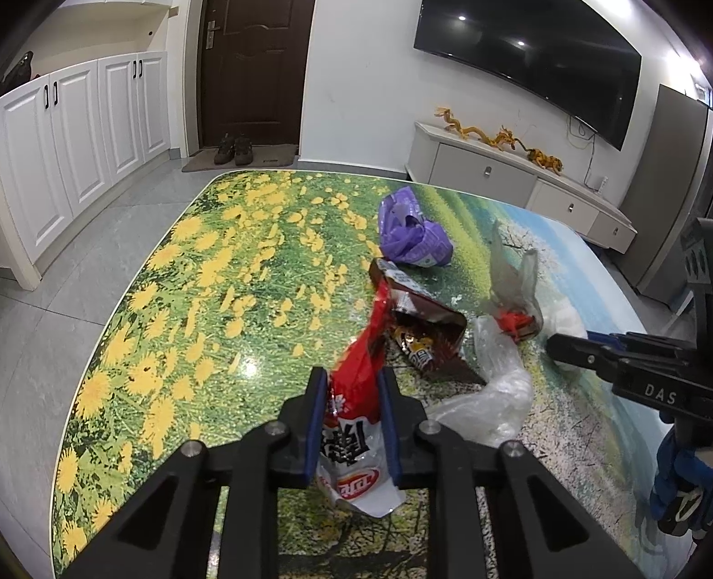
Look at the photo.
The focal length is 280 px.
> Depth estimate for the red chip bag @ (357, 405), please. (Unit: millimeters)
Roughly 103 millimeters.
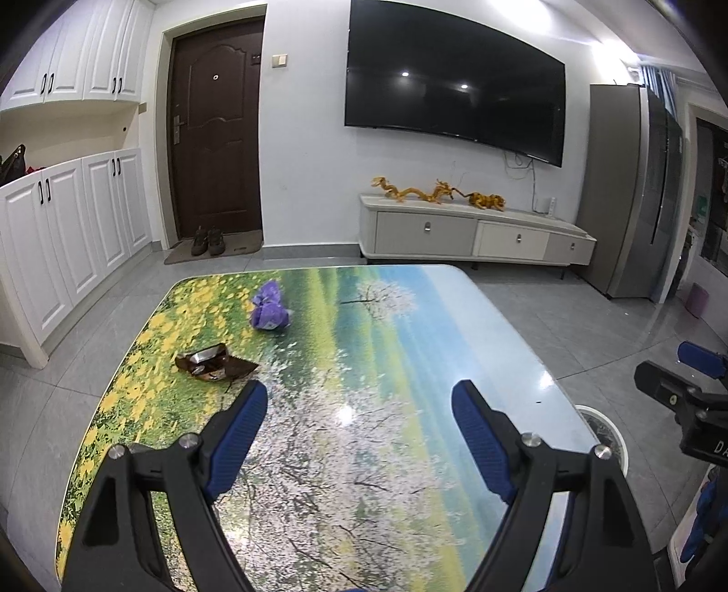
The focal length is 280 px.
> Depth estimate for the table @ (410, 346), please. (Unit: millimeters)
Roughly 349 millimeters.
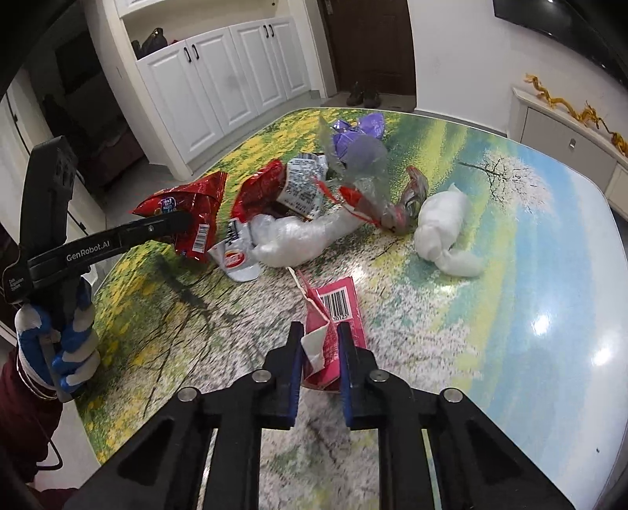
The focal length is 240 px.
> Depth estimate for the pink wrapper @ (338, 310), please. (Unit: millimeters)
Roughly 134 millimeters.
